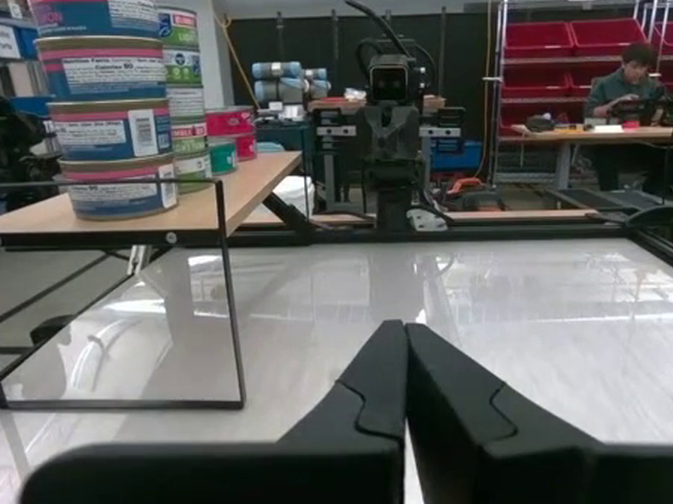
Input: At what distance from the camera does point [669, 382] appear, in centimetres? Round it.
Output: 38 centimetres.
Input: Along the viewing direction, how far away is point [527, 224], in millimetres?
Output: 772 millimetres.
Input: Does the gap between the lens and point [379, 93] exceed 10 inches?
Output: Yes.
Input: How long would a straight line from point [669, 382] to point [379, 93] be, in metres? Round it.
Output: 0.42 metres.
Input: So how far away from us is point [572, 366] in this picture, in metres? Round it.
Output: 0.41 metres.
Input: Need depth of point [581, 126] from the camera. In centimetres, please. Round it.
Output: 313 centimetres.
